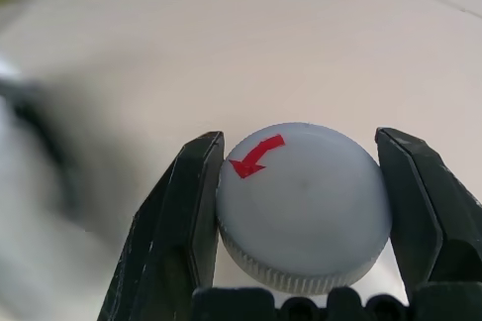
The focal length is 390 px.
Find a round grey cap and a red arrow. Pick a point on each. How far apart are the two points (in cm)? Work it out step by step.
Round grey cap: at (306, 216), depth ≈ 10.1 cm
Red arrow: at (256, 157), depth ≈ 11.4 cm
Offset in the image plane ≈ 1.9 cm
Depth offset = 11.4 - 10.1 = 1.3 cm
Straight-line distance = sqrt(offset in the image plane^2 + depth offset^2) = sqrt(1.9^2 + 1.3^2) = 2.3 cm
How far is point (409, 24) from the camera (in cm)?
46.9
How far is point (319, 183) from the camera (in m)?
0.11
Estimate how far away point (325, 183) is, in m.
0.11
